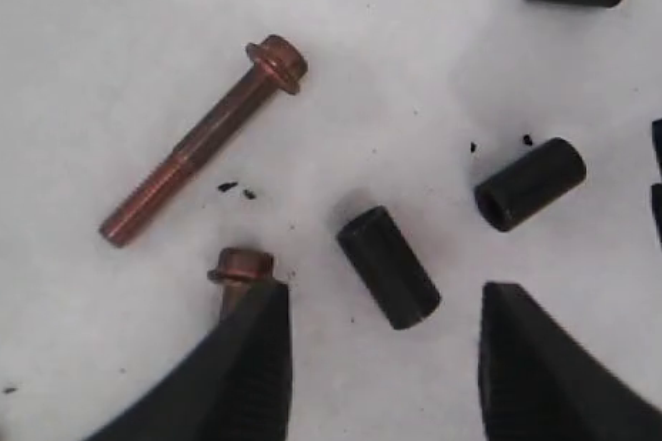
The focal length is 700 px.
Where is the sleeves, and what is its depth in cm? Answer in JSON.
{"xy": [388, 267], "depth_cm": 20.8}
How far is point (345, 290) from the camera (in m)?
0.218
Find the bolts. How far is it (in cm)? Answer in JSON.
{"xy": [209, 153], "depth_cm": 20.0}
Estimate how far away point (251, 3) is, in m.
0.217
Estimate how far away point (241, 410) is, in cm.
8.4
